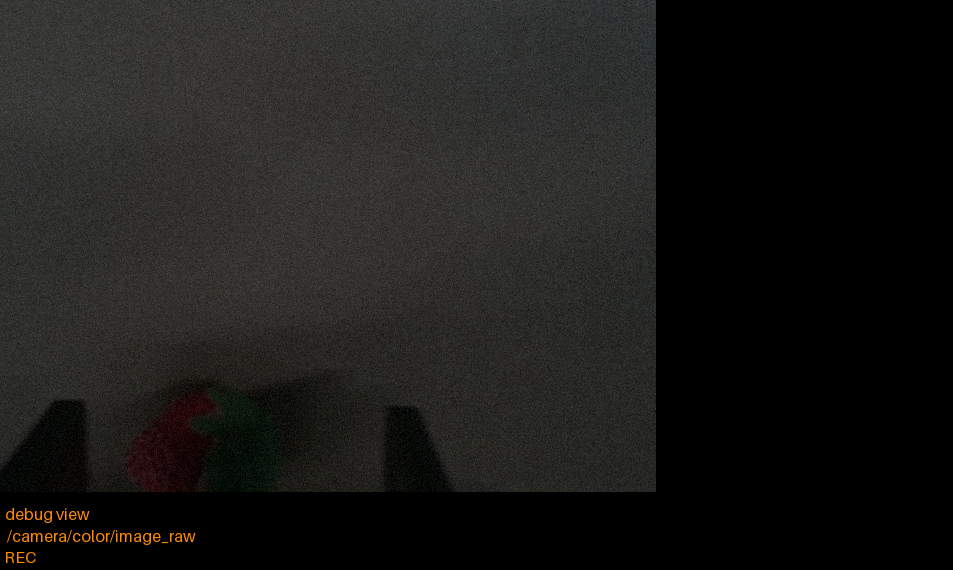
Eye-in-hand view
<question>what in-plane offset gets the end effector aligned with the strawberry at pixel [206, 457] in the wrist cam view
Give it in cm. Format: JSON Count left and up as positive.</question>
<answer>{"left_cm": 0.6, "up_cm": 0.5}</answer>
